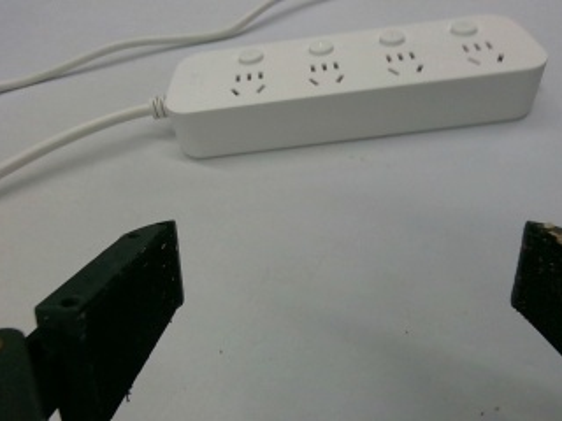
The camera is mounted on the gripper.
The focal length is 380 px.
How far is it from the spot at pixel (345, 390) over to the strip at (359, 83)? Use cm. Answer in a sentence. A string stretched from the spot at pixel (345, 390) to the strip at (359, 83) would measure 14.5 cm.
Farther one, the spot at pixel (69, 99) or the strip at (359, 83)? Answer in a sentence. Of the two, the spot at pixel (69, 99) and the strip at (359, 83), the farther is the spot at pixel (69, 99).
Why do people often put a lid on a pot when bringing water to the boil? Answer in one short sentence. A lid keeps the heat in, so the water boils faster.
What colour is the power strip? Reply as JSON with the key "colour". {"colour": "white"}
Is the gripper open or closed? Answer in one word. Open
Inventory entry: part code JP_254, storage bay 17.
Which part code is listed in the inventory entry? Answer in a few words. JP_254
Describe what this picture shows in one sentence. A white power strip with four outlets and a button by each lies on a pale surface with white cable beside it, while two dark gripper fingers show at the lower edges.
